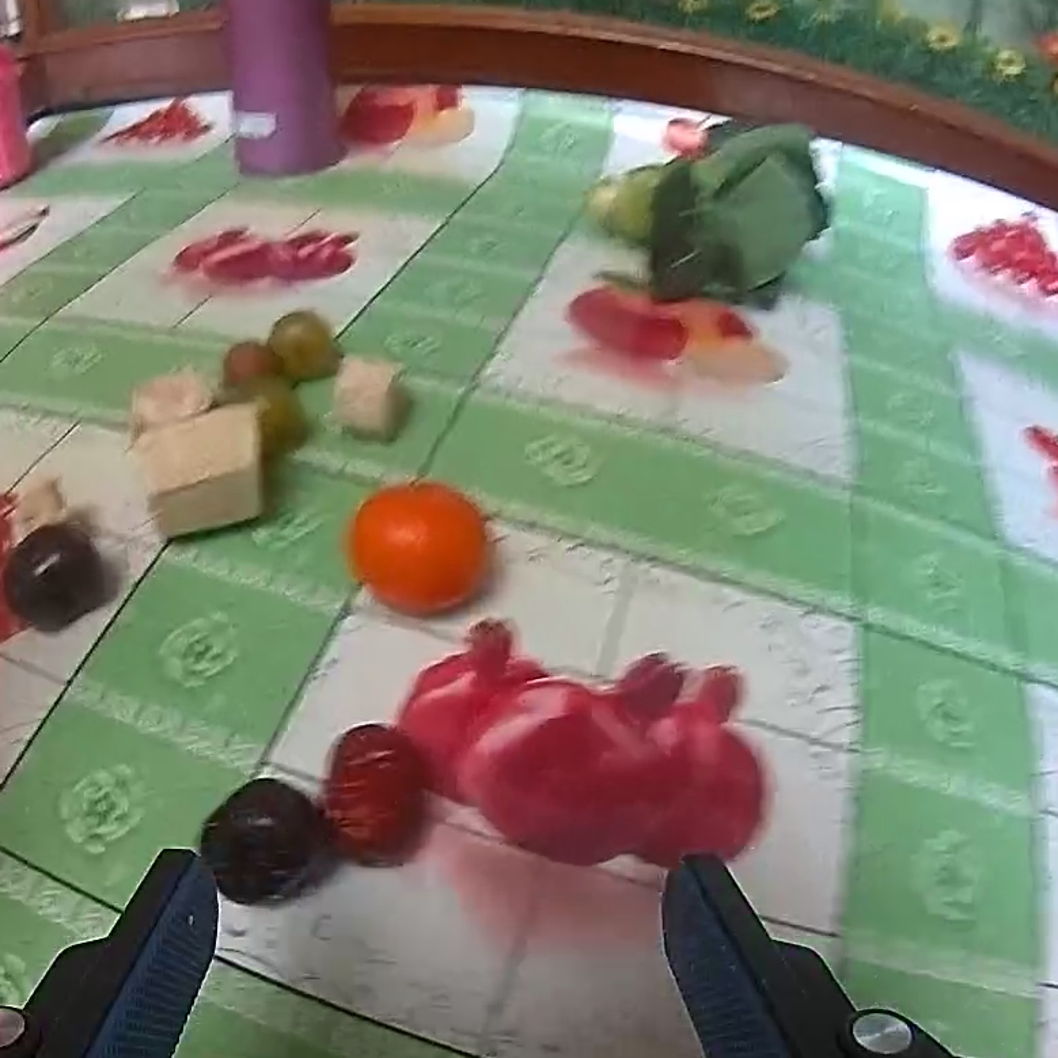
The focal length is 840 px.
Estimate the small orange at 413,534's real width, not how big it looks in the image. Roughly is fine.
0.03 m.

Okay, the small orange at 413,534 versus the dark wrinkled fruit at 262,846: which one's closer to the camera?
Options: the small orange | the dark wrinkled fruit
the dark wrinkled fruit

